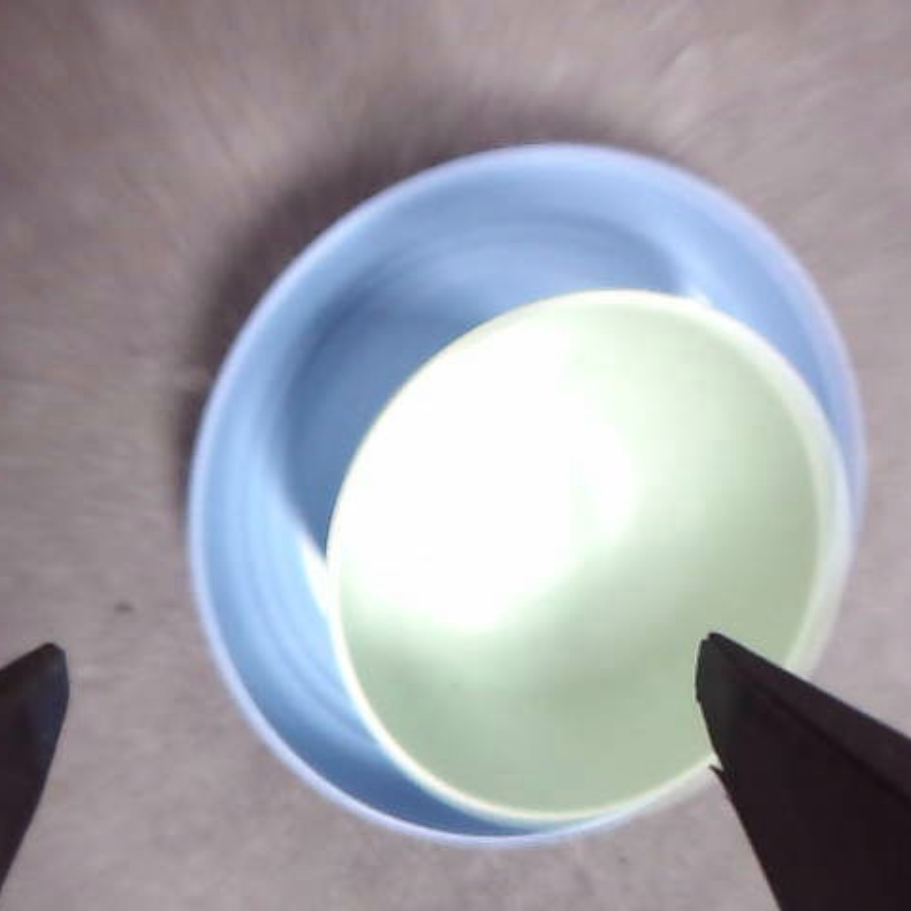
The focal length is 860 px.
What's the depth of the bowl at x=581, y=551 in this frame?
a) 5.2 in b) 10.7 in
b

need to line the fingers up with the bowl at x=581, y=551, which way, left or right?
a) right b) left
a

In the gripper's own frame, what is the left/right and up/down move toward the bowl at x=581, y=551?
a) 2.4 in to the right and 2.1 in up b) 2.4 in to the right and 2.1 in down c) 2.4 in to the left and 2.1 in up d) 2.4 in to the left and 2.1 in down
b

